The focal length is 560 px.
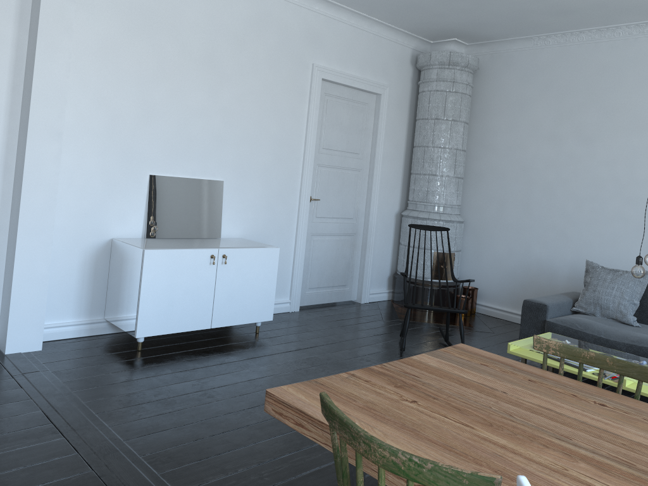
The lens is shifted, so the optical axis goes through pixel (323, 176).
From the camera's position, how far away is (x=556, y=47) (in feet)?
19.5

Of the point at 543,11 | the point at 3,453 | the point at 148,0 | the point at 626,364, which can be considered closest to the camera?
the point at 626,364

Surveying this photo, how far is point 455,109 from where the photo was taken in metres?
6.23

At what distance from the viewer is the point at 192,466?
98.0 inches

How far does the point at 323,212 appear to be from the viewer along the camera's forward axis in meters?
5.84

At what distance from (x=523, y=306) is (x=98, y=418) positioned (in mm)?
3451

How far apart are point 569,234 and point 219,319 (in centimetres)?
362

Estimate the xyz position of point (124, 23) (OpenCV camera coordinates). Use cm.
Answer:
(-151, -116, 422)

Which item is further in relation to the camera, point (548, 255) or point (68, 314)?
point (548, 255)

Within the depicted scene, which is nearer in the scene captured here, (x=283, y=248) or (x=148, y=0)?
(x=148, y=0)

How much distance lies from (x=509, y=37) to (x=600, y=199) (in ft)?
6.56

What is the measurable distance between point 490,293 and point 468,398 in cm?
484

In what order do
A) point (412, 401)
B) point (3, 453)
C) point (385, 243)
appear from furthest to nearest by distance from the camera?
point (385, 243), point (3, 453), point (412, 401)

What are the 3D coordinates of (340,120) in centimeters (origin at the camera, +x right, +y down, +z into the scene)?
(18, -60, 593)

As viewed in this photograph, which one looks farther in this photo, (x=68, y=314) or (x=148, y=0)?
(x=148, y=0)

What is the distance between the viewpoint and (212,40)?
4.75 metres

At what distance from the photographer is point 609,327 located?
14.6 ft

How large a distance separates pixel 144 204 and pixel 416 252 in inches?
122

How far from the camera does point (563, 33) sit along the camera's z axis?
5773 mm

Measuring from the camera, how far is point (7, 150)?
3.73 m

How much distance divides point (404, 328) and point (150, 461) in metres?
2.45

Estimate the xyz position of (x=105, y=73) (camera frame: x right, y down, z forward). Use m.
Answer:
(-1.62, -0.76, 4.14)

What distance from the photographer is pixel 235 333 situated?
461 cm
